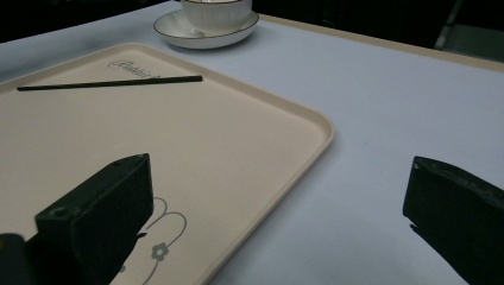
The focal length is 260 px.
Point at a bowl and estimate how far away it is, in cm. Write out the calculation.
Position in the image: (218, 17)
Endpoints: (186, 17), (249, 17)
Size in pixels = 249 - 186 = 63 px
Physical size ~ 10.3 cm
Distance from the camera = focal length * physical size / size in pixels = 260 * 10.3 / 63 = 42.5 cm
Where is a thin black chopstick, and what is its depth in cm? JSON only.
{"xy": [195, 78], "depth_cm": 33.3}
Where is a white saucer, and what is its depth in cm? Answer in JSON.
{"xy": [174, 27], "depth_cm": 45.5}
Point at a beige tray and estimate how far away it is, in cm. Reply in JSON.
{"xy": [233, 140], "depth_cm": 24.9}
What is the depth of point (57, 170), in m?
0.230
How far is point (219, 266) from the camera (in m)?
0.156
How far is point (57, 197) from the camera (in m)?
0.208
